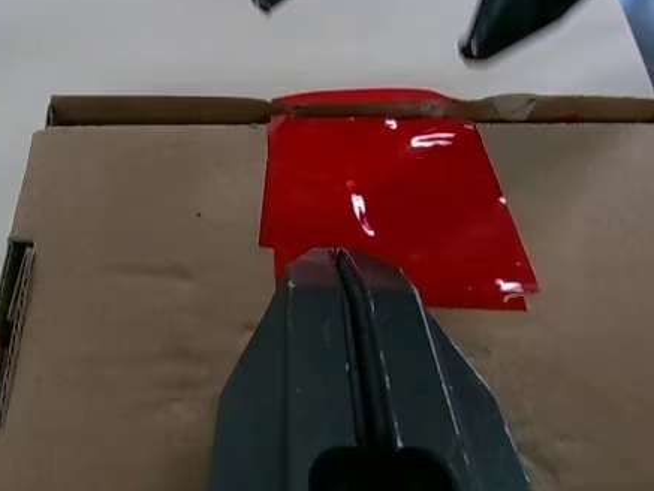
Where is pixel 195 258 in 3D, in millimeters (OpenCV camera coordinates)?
(-24, 2, 104)

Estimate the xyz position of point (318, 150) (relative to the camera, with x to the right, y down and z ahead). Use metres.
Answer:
(-0.002, -0.019, 0.120)

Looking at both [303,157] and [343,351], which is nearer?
[343,351]

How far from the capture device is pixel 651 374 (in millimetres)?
101

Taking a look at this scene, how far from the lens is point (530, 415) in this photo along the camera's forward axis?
0.309ft

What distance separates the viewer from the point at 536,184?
12.1 cm

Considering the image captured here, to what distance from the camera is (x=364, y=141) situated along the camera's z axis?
0.403ft

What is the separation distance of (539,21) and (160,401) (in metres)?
0.105

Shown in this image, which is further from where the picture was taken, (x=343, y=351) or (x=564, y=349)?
(x=564, y=349)

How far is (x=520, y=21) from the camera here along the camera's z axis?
123 millimetres

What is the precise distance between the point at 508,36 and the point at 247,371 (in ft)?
0.308

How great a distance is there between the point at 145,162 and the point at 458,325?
67 mm

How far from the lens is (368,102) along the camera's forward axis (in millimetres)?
130

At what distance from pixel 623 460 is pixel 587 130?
0.232 ft

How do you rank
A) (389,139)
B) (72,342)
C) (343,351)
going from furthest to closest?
(389,139) > (72,342) > (343,351)

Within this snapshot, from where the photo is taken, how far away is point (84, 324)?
95mm

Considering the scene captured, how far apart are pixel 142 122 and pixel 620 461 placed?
10.8 cm

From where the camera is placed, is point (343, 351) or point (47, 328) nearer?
point (343, 351)

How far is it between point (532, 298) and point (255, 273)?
49 millimetres

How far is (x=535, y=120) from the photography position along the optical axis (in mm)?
134

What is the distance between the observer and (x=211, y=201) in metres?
0.111

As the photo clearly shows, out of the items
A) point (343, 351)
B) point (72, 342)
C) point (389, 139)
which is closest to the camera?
point (343, 351)

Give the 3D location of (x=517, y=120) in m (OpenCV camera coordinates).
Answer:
(0.042, -0.028, 0.133)
